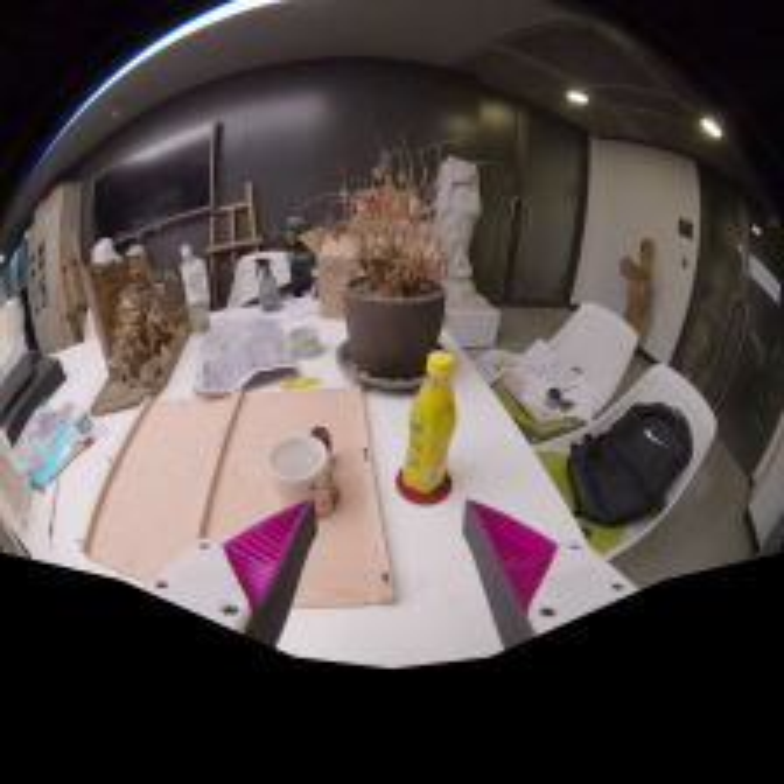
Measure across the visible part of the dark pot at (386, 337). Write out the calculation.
Actual span ≈ 19.7 cm
Edges: (346, 331), (437, 335)
Apparent span = √((437 - 346)² + (335 - 331)²) = 91 px
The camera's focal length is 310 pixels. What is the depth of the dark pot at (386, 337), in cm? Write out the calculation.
Distance = focal length · actual span / apparent span = 310 · 19.7 / 91 = 67.1 cm
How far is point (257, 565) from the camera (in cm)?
9.1
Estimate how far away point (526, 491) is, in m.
0.462
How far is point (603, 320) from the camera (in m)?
1.088
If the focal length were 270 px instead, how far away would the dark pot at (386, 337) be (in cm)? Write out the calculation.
Distance = focal length · actual span / apparent span = 270 · 19.7 / 91 = 58.5 cm
